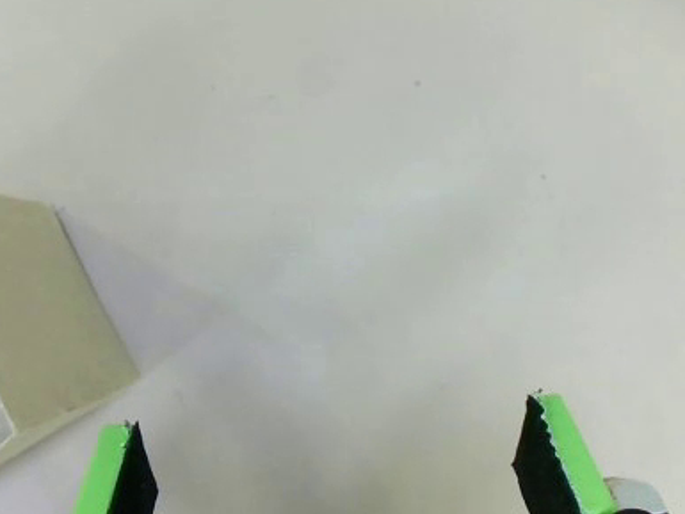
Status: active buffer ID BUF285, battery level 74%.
Operator: How far does the spot at pixel (54, 136) lie from the point of view of this shot?
Robot: 252 millimetres
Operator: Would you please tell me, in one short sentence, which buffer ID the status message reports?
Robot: The active buffer ID is BUF285.
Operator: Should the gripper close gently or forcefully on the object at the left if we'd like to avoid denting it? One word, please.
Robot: Gently
Operator: i need the depth for the point at (32, 331)
Robot: 185 millimetres
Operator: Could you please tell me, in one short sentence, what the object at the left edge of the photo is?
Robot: It is a beige, box-like object with straight edges, only partly in view.
Operator: Tell me the distance from the camera to the spot at pixel (515, 13).
Robot: 242 millimetres
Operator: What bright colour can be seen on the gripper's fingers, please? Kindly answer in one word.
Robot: Green
